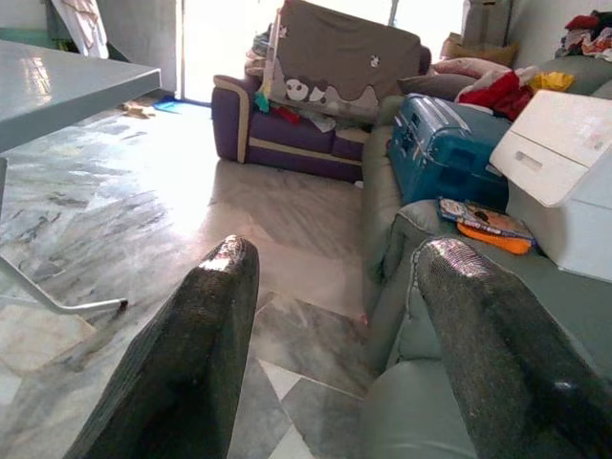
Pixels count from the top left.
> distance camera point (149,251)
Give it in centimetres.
143.4 cm, roughly.
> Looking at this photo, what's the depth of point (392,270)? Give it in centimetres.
About 100.8 cm from the camera.
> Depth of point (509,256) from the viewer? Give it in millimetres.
Roughly 713 mm.
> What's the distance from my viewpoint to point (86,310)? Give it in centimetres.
I'd say 108.3 cm.
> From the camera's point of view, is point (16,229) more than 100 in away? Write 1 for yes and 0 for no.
0
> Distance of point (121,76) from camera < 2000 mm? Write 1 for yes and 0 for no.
1
